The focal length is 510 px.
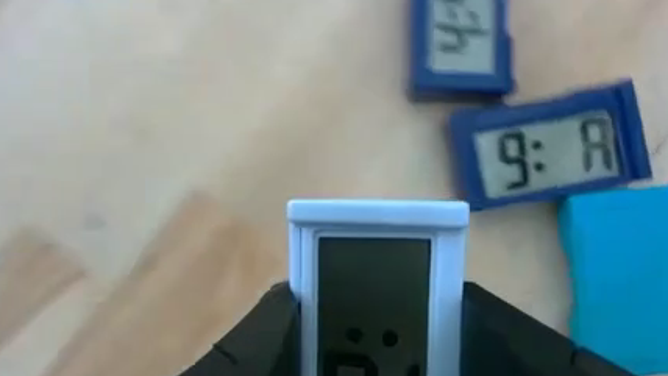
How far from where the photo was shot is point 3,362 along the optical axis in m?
0.18

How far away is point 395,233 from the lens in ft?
0.30

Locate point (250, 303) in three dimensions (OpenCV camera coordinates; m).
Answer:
(-0.030, 0.042, 0.180)

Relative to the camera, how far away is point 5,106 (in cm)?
18.6

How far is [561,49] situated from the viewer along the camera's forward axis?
18.3cm

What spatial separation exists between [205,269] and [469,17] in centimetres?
12.6

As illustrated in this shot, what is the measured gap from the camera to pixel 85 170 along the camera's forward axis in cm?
18.4

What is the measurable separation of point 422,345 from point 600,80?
137 millimetres

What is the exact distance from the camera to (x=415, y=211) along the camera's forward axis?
0.299 feet

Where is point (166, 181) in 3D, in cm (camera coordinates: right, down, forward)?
(-6.1, -0.2, 18.3)

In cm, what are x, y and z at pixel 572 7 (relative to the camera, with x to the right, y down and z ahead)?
(8.6, -6.5, 18.4)

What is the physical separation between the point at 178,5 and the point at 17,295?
12.1cm

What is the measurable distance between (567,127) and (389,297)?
11.0 cm

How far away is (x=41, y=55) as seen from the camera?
18.7 cm

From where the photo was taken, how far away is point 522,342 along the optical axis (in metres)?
0.07

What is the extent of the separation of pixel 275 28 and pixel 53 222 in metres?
0.11

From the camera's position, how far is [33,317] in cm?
18.1

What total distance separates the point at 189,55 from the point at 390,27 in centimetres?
7.3
